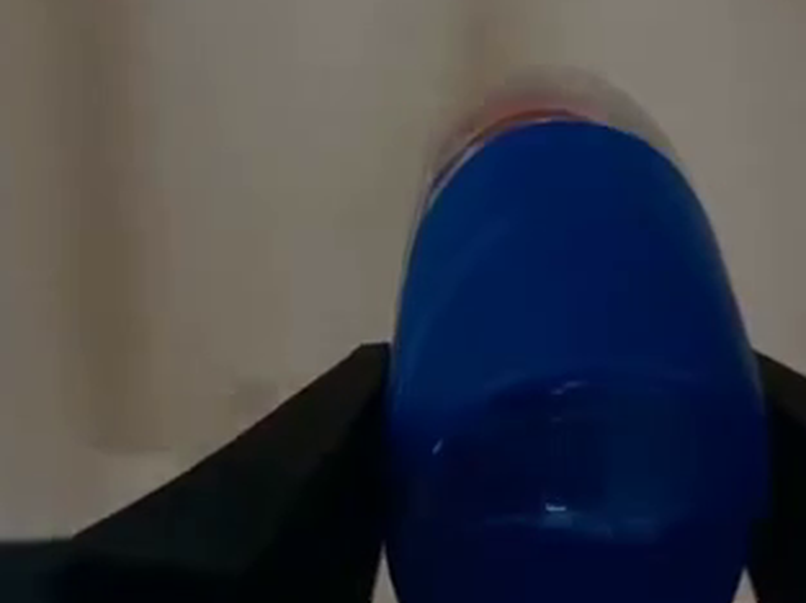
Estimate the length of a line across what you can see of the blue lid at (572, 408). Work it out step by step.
True span ~ 3.7 cm
Opposite edges: (387, 408), (763, 408)
Apparent span = 763 - 387 = 376 px
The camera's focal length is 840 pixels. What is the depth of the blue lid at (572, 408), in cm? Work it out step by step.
Depth = focal length * true span / apparent span = 840 * 3.7 / 376 = 8.3 cm
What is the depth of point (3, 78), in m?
0.280
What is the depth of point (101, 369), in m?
0.292
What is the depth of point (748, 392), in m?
0.082
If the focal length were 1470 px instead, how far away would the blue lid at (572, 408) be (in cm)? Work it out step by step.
Depth = focal length * true span / apparent span = 1470 * 3.7 / 376 = 14.5 cm
